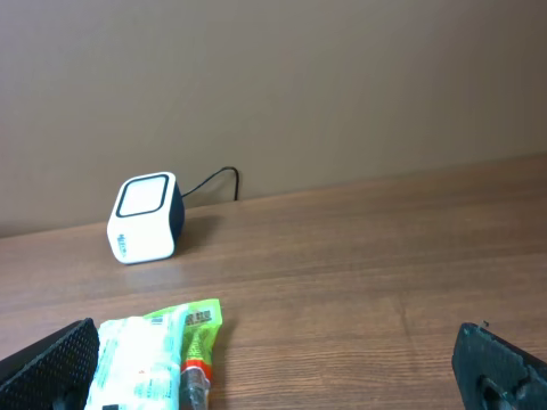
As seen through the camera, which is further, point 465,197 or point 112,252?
point 112,252

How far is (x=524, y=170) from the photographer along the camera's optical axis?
1.770ft

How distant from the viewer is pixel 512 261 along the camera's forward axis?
373 mm

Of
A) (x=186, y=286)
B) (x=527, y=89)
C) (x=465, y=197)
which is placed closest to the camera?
(x=186, y=286)

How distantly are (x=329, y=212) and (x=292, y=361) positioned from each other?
0.27m

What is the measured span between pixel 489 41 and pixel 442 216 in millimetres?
265

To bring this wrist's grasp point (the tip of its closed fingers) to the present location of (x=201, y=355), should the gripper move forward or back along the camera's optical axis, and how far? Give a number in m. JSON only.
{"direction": "forward", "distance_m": 0.217}

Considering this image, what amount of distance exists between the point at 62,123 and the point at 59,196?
0.461 ft

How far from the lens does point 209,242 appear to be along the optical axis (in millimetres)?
536

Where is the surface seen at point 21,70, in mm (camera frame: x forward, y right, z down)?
(575, -395, -211)

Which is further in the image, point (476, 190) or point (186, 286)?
point (476, 190)

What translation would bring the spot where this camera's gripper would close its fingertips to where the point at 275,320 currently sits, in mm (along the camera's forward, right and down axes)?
(270, 1, 79)

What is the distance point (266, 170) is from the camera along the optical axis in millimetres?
623

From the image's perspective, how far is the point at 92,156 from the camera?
24.94 inches

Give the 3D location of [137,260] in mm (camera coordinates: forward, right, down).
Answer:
(516, -189, 77)

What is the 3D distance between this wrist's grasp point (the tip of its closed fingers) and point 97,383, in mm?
232

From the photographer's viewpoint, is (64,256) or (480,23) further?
(64,256)

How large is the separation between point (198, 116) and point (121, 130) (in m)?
0.13

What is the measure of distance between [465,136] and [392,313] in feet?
1.20

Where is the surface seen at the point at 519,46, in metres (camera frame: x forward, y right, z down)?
(0.514, 0.347, -0.225)

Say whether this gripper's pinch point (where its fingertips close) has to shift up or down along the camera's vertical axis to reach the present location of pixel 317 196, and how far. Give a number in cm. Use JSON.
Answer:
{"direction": "up", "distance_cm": 4.8}

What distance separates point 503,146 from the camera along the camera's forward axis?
1.897ft

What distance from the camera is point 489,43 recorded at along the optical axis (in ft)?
1.69

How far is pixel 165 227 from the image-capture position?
1.632ft

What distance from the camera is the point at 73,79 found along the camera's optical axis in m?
0.58

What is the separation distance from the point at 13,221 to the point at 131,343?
56.3cm

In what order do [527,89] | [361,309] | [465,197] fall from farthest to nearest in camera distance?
[527,89]
[465,197]
[361,309]
